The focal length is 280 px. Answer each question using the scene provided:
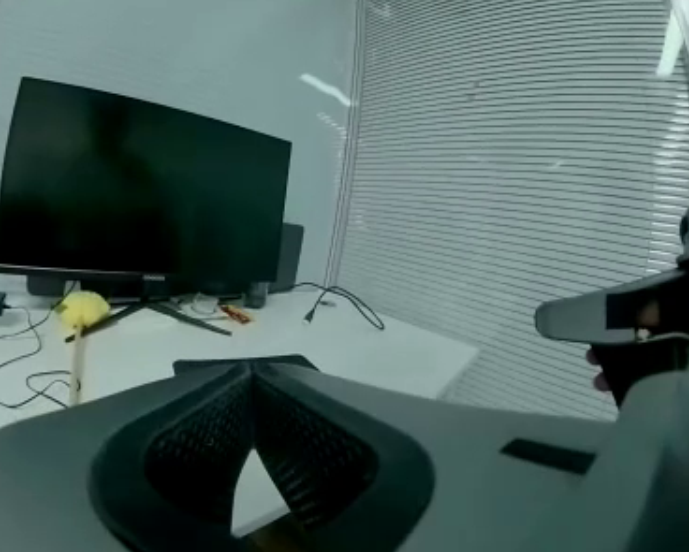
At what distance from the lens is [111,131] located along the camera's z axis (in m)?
0.337

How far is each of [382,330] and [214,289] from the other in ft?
1.586

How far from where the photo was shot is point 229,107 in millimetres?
668

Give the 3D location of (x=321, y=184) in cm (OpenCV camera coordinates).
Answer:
(-7.9, -34.6, 103.8)

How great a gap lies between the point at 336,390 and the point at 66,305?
0.536 meters

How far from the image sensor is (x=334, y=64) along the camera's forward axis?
965mm

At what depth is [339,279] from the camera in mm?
1208

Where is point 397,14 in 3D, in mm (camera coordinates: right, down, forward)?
(311, -1076, 934)

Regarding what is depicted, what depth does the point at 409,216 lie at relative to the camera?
40.25 inches

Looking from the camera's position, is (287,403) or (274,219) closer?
(287,403)

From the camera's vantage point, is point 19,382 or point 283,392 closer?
point 283,392

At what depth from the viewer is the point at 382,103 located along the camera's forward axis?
1035mm

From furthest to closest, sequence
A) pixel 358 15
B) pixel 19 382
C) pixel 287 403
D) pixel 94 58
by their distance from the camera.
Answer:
pixel 358 15
pixel 94 58
pixel 19 382
pixel 287 403

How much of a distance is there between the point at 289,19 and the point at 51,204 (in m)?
0.985

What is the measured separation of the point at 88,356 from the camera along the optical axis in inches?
12.58

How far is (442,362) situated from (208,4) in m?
1.163

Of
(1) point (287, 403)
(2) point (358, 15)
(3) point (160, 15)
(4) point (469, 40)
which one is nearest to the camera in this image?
(1) point (287, 403)

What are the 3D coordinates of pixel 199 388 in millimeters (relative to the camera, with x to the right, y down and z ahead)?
(-44, 38, 81)

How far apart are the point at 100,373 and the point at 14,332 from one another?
19.5 centimetres

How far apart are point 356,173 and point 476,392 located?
89.6cm

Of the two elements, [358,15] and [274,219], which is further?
[358,15]

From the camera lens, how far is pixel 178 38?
49.1 centimetres

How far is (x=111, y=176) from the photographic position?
14.11 inches
